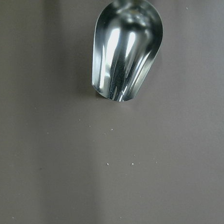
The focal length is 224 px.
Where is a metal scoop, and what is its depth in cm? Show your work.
Location: (125, 48)
Endpoints: (92, 48), (158, 52)
Size in pixels = sqrt((158 - 92)^2 + (52 - 48)^2) = 66 px
Physical size ≈ 9.4 cm
Depth = focal length * physical size / size in pixels = 224 * 9.4 / 66 = 31.9 cm
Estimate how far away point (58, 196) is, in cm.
35.4
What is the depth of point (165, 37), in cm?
35.7
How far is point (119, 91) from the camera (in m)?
0.340
